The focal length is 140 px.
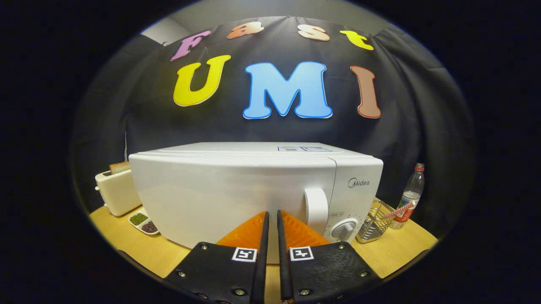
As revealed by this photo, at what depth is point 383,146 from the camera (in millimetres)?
472

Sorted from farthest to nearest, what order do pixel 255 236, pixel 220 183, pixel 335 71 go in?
pixel 335 71 → pixel 220 183 → pixel 255 236

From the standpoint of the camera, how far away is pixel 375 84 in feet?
1.39

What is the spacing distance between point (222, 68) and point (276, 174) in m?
0.62

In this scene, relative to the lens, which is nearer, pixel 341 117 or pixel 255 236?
pixel 255 236

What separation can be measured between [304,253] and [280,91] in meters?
0.53

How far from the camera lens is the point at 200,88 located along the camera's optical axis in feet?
1.55

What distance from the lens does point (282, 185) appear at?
143 mm

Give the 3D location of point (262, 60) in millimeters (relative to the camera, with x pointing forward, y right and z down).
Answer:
(447, -51, -473)

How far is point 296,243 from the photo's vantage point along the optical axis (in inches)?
3.29

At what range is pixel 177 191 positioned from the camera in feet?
0.48

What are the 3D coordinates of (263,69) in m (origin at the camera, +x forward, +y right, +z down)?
(0.450, -0.045, -0.405)

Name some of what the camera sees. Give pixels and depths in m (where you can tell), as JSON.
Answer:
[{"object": "plastic bottle", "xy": [411, 196]}, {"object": "white microwave", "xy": [237, 185], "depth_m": 0.143}, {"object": "wire basket", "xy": [374, 226]}, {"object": "cream toaster", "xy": [115, 191]}, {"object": "wooden table", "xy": [397, 249]}, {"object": "round dial", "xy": [344, 229], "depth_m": 0.148}]

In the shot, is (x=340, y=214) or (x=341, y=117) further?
(x=341, y=117)

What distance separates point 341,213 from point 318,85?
508mm

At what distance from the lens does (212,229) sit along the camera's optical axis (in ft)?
0.52

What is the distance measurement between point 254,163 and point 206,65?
2.210ft

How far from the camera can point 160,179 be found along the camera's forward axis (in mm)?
143
